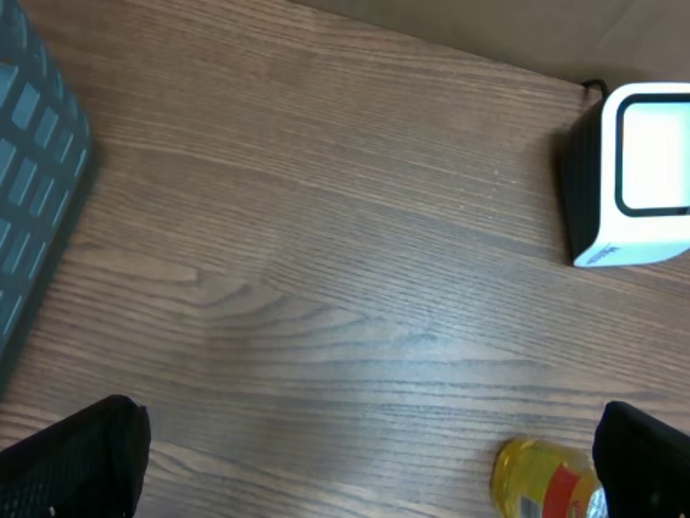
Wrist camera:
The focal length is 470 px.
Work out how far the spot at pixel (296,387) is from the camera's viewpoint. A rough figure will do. approx. 34 cm
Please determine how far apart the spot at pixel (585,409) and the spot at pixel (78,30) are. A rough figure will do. approx. 52 cm
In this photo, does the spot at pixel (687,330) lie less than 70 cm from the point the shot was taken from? yes
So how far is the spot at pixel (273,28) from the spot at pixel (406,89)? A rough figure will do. approx. 13 cm
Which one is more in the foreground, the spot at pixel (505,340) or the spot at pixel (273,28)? the spot at pixel (505,340)
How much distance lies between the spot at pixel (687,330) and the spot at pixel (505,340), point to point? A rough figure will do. approx. 16 cm
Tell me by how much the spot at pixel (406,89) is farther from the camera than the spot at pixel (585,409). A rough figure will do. approx. 6 cm
